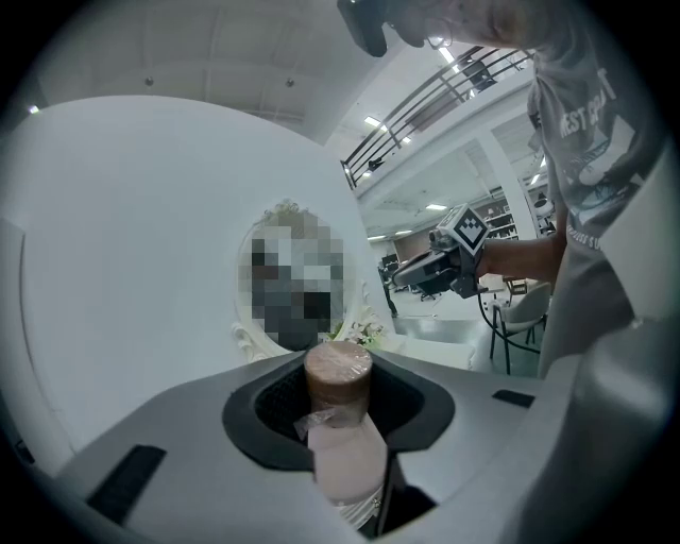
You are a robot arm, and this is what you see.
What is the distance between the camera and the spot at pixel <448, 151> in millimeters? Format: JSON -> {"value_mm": 1649}
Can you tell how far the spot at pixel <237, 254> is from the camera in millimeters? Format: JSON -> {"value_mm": 511}
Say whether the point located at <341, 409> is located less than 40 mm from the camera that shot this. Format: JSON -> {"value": false}
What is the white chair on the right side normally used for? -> It is normally used for sitting on.
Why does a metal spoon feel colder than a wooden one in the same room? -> Metal conducts heat away from your hand faster than wood does.
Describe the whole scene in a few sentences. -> The photo is a wide fisheye view inside a bright, open indoor space with white walls and an upper level with a dark railing. In front is a grey and black gripper with a brown-topped cylindrical object, and behind it are a pixelated oval mirror in an ornate frame and some flowers. On the right, a person in a grey printed T-shirt has a handheld device with a black and white square marker on it.
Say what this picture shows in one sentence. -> A fisheye view shows a gripper at a brown-topped cylindrical object, with an ornate oval mirror behind it and a person in a grey T-shirt on the right.
